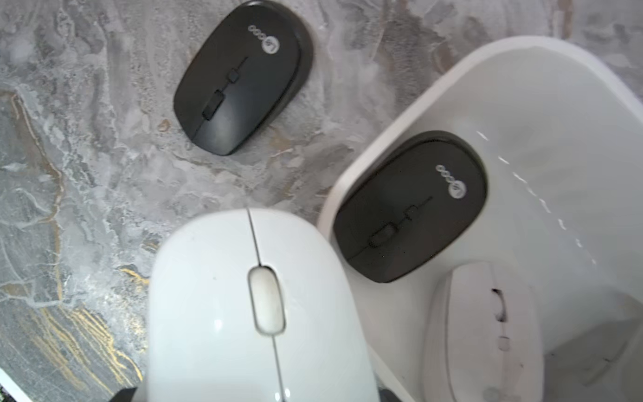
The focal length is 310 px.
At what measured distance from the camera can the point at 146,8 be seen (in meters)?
0.204

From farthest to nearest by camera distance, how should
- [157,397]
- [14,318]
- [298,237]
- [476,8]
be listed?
[476,8]
[14,318]
[298,237]
[157,397]

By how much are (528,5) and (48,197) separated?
0.349m

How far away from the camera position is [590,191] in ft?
0.728

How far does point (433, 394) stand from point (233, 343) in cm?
16.9

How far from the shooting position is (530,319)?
0.672ft

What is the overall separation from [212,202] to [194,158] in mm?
30

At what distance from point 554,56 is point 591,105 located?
3.2cm

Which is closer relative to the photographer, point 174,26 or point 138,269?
point 138,269

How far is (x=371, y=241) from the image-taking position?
0.190m

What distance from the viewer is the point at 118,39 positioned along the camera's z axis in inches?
7.78

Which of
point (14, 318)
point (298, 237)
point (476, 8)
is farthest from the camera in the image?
point (476, 8)

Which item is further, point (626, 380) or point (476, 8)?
point (476, 8)

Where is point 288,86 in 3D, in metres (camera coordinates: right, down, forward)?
(-0.022, -0.064, 0.193)

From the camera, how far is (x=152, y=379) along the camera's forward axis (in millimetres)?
60

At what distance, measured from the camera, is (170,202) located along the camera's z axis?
7.58 inches

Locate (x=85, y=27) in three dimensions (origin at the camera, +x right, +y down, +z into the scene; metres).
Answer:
(-0.161, -0.111, 0.194)

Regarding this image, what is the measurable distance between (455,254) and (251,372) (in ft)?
0.629

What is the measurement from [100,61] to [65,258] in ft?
0.415

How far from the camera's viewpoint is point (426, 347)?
201 mm

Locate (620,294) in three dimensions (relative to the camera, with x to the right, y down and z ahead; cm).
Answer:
(19.1, 6.0, 24.7)

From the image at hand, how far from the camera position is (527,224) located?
24.0 centimetres

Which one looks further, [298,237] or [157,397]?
[298,237]
